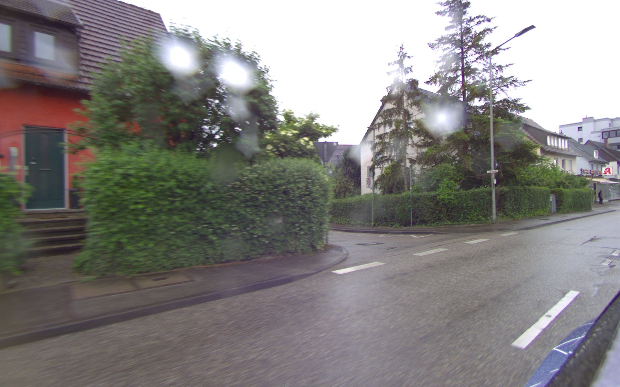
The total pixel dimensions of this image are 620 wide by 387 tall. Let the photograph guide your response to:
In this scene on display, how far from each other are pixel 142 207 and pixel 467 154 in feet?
55.2

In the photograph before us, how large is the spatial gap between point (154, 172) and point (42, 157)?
224 inches

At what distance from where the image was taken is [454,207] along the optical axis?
15.8m

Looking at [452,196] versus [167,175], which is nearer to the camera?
[167,175]

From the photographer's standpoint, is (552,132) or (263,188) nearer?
(263,188)

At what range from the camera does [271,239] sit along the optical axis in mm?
7227

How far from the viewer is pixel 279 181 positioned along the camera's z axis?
7173mm

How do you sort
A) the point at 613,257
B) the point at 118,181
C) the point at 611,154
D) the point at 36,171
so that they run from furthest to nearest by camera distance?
the point at 611,154 → the point at 36,171 → the point at 613,257 → the point at 118,181

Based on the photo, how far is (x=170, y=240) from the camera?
5754mm

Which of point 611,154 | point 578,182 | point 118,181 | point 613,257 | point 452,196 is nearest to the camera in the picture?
point 118,181

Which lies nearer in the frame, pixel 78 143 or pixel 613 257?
pixel 78 143

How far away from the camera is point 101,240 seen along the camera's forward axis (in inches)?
200

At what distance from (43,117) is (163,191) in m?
5.89

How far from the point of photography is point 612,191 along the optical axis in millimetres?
44838

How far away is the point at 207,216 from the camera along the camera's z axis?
617 centimetres

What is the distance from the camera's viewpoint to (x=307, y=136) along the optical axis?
10.2m

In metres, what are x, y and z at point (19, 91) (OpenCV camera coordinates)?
(-7.50, -2.48, 8.40)

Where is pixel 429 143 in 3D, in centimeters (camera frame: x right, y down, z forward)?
(826, -294, 2141)

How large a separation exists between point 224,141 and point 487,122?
15.5 meters

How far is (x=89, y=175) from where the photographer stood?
508 cm

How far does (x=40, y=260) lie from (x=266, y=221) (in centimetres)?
466

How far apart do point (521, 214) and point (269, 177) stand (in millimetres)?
17498

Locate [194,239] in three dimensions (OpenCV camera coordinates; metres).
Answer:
(-2.11, 0.91, 6.10)
